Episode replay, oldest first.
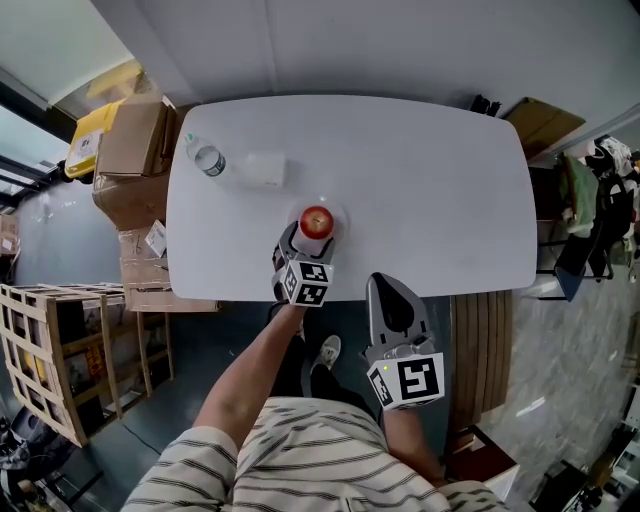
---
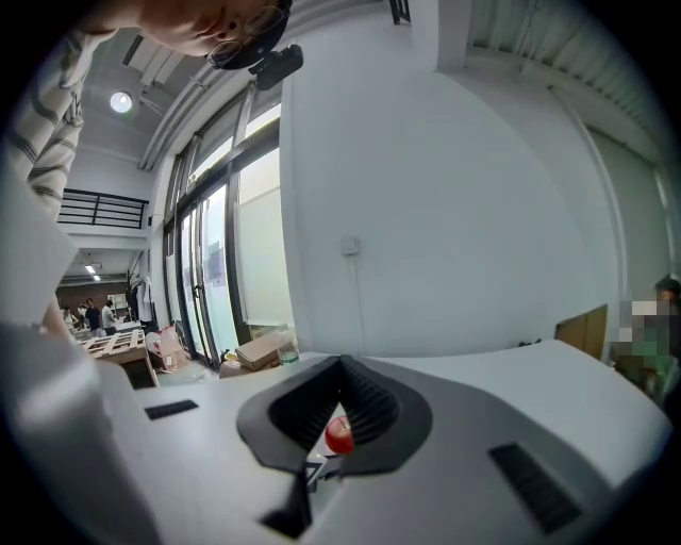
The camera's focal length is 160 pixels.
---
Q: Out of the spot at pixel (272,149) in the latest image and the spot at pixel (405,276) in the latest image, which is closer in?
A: spot at pixel (405,276) in the latest image
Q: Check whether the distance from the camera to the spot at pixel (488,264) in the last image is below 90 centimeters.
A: yes
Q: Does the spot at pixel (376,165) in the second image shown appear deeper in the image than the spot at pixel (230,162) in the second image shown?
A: no
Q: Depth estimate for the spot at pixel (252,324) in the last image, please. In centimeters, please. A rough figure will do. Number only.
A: 141
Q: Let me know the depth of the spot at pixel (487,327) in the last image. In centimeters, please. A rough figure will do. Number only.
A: 54
